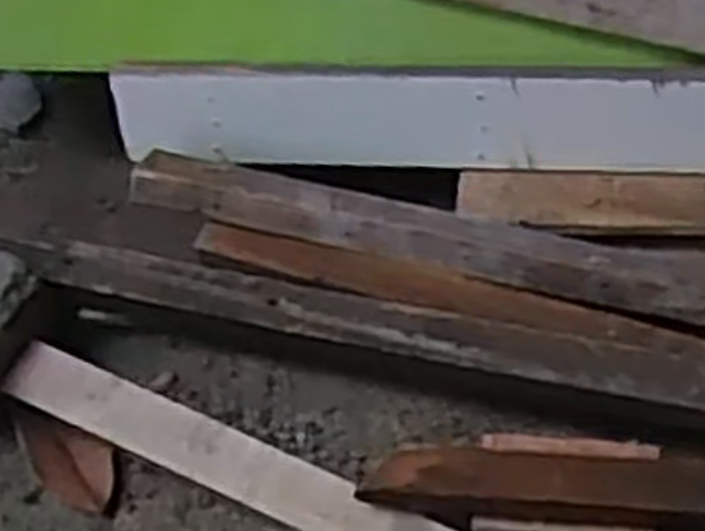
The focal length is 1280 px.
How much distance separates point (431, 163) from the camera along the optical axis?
82.3 cm

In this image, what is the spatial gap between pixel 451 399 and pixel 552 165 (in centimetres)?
16.7

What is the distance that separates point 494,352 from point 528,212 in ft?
0.370

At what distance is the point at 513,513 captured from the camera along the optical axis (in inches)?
26.78

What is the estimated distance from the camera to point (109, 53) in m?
0.845

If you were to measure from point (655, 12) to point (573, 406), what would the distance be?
0.251 m

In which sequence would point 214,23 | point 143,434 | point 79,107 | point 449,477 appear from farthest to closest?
point 79,107 → point 214,23 → point 143,434 → point 449,477

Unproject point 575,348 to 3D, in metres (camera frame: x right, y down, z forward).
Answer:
(0.124, 0.047, 0.710)

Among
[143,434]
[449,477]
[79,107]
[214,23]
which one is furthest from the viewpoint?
[79,107]

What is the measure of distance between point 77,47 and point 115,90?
3.9 cm

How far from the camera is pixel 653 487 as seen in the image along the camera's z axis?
65.4 centimetres

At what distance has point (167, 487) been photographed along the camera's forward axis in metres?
0.749

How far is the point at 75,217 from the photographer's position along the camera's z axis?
90.8 centimetres

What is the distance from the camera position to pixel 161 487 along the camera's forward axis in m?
0.749

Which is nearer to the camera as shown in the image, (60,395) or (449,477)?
(449,477)

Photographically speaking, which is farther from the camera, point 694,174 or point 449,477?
point 694,174

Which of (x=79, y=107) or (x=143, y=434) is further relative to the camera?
(x=79, y=107)

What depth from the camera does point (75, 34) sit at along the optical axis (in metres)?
0.844

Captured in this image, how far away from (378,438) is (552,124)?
8.72 inches

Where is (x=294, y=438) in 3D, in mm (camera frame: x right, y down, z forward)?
(-33, 101, 761)

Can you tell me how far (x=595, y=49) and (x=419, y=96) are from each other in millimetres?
113

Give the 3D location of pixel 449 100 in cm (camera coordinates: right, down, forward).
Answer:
(6.1, -10.3, 79.8)

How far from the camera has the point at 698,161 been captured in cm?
78.8
